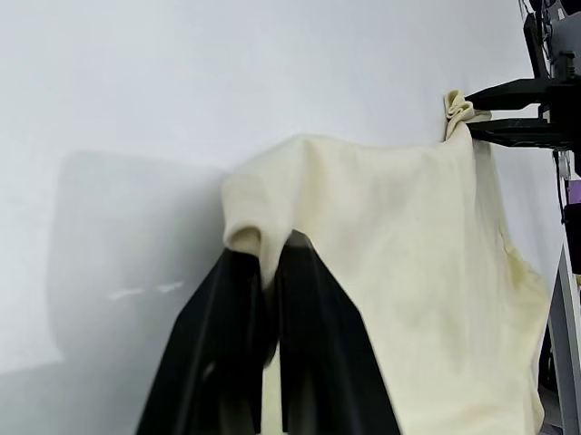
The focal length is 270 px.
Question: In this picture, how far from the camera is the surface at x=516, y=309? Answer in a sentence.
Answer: Relative to the camera, the surface at x=516, y=309 sits at a depth of 312 millimetres.

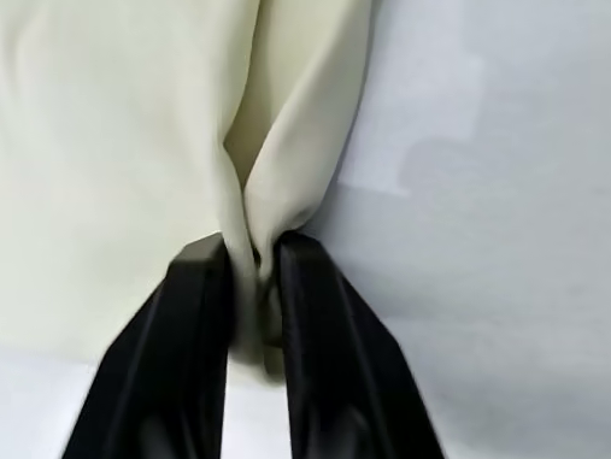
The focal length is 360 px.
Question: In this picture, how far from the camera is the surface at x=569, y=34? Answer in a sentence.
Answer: Relative to the camera, the surface at x=569, y=34 sits at a depth of 73 millimetres.

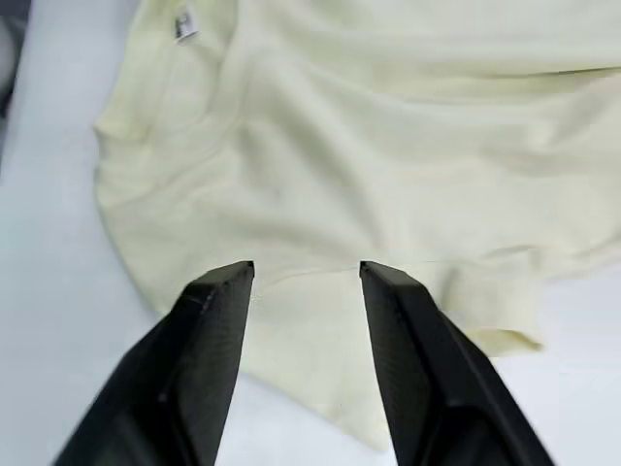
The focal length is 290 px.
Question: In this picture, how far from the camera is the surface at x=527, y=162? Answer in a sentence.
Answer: Relative to the camera, the surface at x=527, y=162 sits at a depth of 197 millimetres.

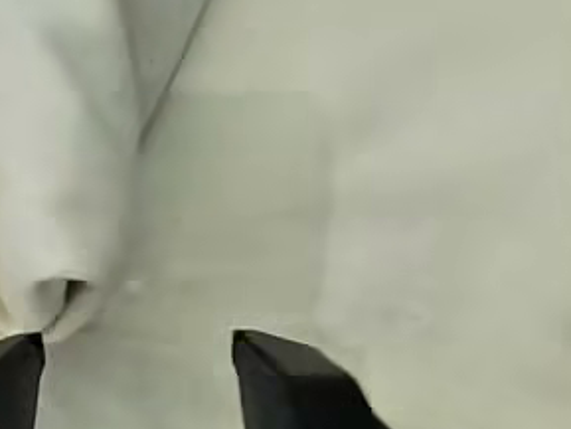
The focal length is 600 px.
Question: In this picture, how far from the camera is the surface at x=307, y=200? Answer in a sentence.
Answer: Relative to the camera, the surface at x=307, y=200 sits at a depth of 144 millimetres.

